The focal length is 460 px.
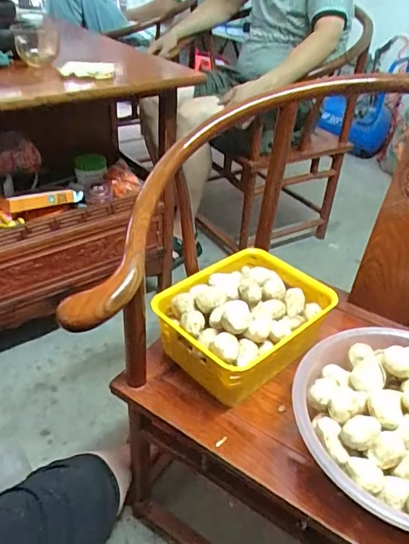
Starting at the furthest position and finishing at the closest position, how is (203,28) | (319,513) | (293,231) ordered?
1. (293,231)
2. (203,28)
3. (319,513)

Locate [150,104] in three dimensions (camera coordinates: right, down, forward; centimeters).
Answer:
(-17.9, -55.9, 153.3)

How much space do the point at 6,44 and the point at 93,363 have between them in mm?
826

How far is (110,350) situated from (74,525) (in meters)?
0.77

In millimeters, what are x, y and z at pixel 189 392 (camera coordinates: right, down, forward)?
(-23, 187, 719)

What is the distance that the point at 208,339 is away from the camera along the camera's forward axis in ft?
2.17

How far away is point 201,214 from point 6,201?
842mm

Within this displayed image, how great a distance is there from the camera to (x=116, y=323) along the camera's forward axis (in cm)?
132.5

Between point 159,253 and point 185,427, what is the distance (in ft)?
2.40

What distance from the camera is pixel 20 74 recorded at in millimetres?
1028

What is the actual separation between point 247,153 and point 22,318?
789 mm

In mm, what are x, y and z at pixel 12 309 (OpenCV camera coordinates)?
(-477, 93, 1147)

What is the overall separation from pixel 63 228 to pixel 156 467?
0.60m

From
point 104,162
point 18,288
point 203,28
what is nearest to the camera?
point 18,288

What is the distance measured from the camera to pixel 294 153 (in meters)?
1.46

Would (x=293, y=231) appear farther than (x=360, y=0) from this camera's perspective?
No

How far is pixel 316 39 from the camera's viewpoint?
47.47 inches

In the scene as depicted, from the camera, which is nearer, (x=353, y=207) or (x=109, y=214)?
(x=109, y=214)

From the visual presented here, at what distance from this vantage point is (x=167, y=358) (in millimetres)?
757

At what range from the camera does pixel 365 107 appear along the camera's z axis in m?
2.12

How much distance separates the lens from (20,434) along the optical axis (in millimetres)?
1073

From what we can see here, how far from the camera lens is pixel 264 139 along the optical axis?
1335 mm
